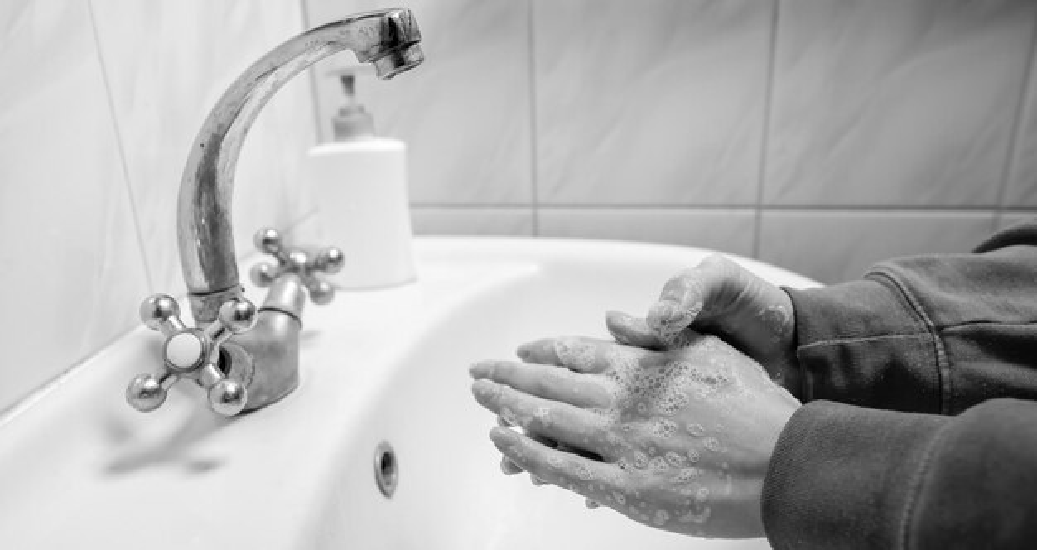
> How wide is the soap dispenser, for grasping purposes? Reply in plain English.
To fit around the soap dispenser, the fingers should spread 6.9 centimeters.
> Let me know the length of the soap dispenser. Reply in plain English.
The physical length of the soap dispenser comes to roughly 16.7 centimeters.
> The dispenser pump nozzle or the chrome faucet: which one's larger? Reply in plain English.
Size-wise, of the dispenser pump nozzle and the chrome faucet, the bigger one is the chrome faucet.
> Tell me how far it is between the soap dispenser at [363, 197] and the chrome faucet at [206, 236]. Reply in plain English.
Measured point to point, the soap dispenser at [363, 197] and the chrome faucet at [206, 236] are 19.3 centimeters apart.
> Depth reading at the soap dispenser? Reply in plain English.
The soap dispenser lies at roughly 61.2 centimeters from the camera.
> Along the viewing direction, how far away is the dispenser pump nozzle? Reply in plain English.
From the lens, the dispenser pump nozzle is about 60.9 centimeters away.
